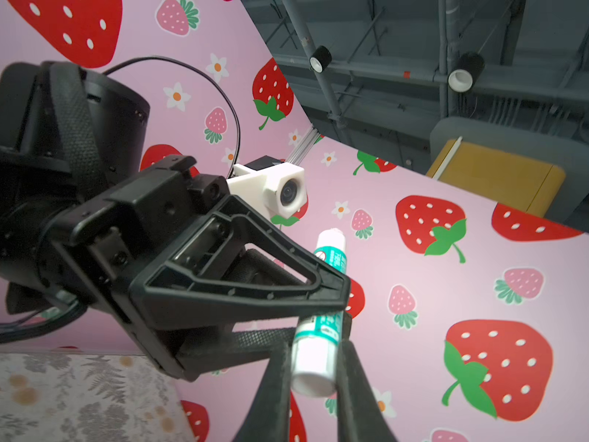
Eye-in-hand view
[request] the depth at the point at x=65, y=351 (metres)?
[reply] 0.714
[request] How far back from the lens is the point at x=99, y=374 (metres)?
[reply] 0.672
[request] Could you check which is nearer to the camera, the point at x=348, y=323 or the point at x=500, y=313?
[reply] point at x=348, y=323
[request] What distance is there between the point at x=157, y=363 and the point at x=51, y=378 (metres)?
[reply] 0.694
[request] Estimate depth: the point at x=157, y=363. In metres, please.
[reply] 0.139
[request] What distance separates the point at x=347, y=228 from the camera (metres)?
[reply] 0.745
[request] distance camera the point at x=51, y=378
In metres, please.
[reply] 0.593
